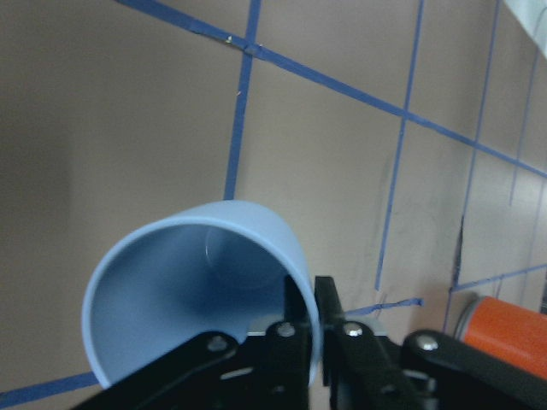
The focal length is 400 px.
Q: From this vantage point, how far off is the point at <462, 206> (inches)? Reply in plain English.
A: I'd say 25.4 inches.
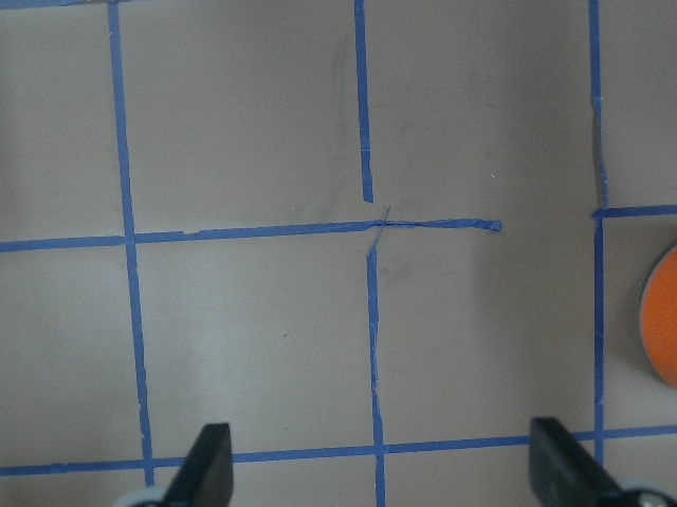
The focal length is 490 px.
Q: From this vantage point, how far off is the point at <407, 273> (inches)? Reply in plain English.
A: I'd say 20.0 inches.
